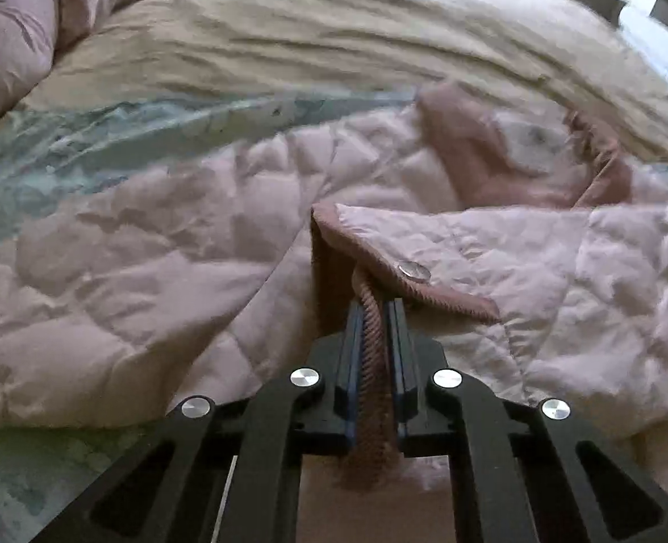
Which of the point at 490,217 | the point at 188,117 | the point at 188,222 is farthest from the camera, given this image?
the point at 188,117

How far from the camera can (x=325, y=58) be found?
381mm

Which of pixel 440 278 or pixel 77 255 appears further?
pixel 77 255

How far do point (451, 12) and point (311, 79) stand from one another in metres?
0.398

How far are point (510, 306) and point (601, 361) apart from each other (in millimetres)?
52

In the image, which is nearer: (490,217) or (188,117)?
(490,217)

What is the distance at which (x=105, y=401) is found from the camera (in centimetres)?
15.4

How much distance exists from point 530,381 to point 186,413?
0.120 metres

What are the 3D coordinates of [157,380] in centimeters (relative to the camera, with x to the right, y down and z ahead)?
(-9.6, 6.1, 16.6)

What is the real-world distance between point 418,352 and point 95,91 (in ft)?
1.658

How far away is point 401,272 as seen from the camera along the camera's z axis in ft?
0.468

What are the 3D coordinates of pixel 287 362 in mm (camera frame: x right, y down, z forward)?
(-25, 48, 179)

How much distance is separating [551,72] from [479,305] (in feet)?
1.654

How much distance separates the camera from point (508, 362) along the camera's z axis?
0.123 m

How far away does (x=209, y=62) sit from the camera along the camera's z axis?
1.218 ft

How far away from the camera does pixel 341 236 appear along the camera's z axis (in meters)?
0.140

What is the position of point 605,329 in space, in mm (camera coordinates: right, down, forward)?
(129, 33, 130)

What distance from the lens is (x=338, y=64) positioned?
373 mm

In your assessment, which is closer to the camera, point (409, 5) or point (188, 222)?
point (188, 222)

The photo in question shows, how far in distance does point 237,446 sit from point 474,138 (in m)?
0.263

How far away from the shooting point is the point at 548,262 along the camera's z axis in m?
0.157

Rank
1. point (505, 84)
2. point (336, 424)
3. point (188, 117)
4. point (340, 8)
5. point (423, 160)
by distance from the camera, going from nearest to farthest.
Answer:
point (336, 424) → point (423, 160) → point (188, 117) → point (505, 84) → point (340, 8)

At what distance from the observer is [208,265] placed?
0.198 metres
